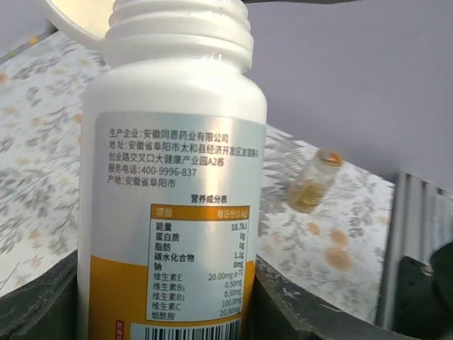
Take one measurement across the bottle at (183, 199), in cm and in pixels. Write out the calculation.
Physical size ~ 4.6 cm
Edges: (80, 209), (260, 193)
Size in pixels = sqrt((260 - 80)**2 + (209 - 193)**2) = 181 px
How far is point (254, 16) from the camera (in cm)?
68.8
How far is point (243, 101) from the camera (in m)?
0.096
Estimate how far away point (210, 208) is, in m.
0.093
